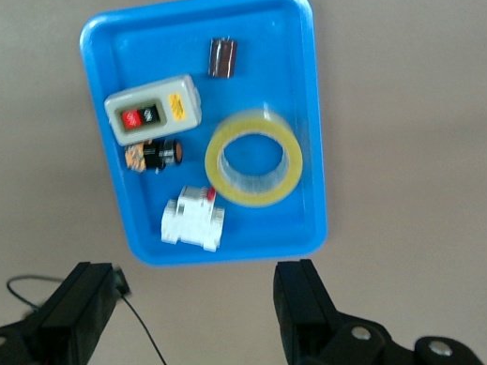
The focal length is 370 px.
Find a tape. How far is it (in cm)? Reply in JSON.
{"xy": [267, 189], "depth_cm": 44.0}
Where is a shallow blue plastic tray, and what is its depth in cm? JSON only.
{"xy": [143, 45], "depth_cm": 43.9}
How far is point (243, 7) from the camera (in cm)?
40.1
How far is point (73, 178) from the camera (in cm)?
50.3
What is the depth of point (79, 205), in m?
0.516
